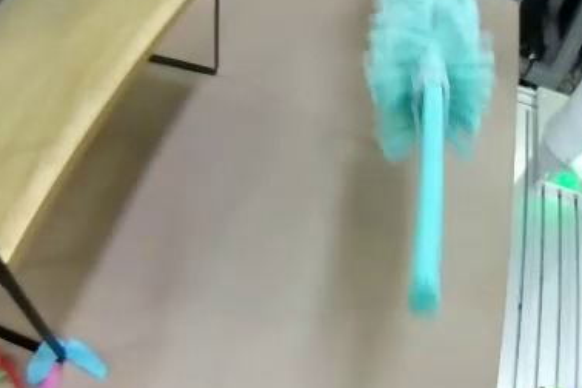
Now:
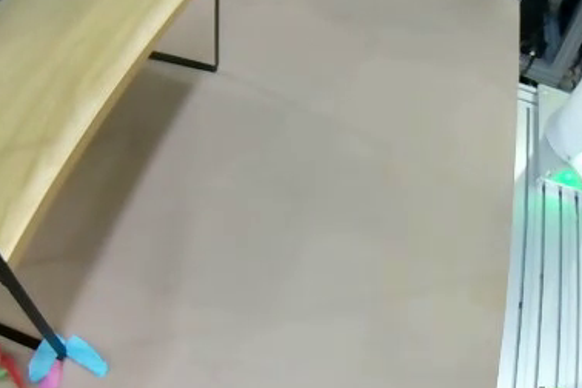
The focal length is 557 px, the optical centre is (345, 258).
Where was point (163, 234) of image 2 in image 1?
[163, 237]
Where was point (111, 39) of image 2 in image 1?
[111, 41]
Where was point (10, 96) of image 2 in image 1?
[10, 98]
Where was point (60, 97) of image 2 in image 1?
[60, 99]
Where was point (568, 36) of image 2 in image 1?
[568, 38]
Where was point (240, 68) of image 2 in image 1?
[240, 71]
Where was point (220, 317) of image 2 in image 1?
[220, 320]
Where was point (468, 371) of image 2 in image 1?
[468, 373]
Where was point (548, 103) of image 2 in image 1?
[548, 106]
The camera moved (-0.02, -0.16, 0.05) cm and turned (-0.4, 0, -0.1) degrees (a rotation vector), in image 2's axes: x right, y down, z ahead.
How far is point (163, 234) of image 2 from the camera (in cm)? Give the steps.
In image 1: (163, 237)
Lens distortion: too large to triangulate
Depth by eye ≈ 54.3 cm
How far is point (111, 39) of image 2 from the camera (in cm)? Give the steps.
In image 1: (111, 41)
Lens distortion: too large to triangulate
Depth by eye ≈ 44.7 cm
